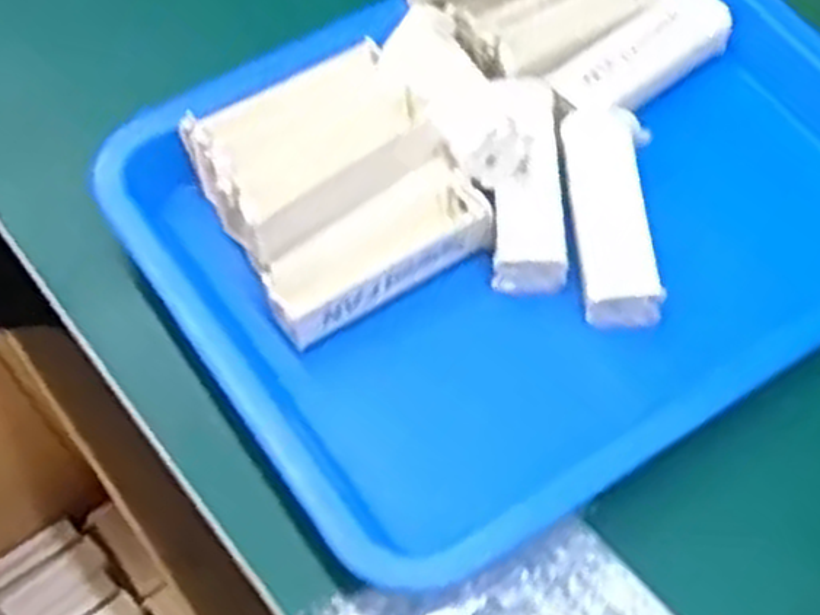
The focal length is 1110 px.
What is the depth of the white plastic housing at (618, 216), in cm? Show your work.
Opposite edges: (595, 104), (627, 327)
Physical span ≈ 10.2 cm
Span in the image = √((627 - 595)² + (327 - 104)²) = 225 px
Distance from the camera = focal length × physical span / span in the image = 1110 × 10.2 / 225 = 50.3 cm
